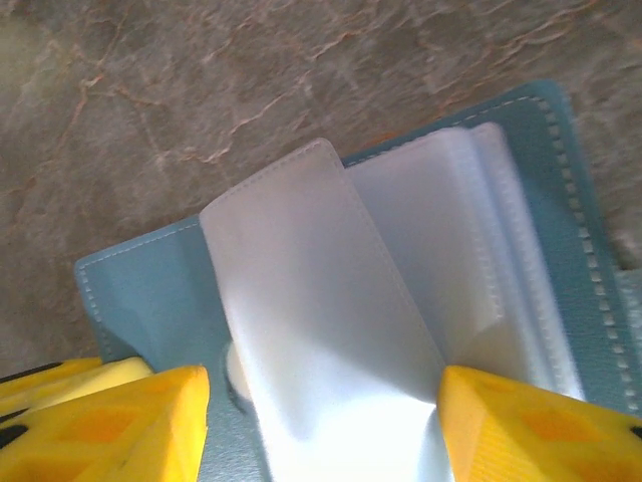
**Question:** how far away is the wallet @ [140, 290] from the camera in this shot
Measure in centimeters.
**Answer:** The distance from the camera to the wallet @ [140, 290] is 13.7 cm.

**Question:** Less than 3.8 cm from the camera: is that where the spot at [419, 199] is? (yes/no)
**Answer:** no

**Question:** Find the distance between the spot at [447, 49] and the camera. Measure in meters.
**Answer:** From the lens, the spot at [447, 49] is about 0.092 m away.

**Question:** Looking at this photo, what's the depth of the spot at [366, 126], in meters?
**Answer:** In this image, the depth of the spot at [366, 126] is roughly 0.103 m.

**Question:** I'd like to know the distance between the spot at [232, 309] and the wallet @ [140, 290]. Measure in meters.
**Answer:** The distance from the spot at [232, 309] to the wallet @ [140, 290] is 0.044 m.

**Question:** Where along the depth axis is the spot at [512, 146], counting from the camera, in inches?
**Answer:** Relative to the camera, the spot at [512, 146] sits at a depth of 3.4 in.

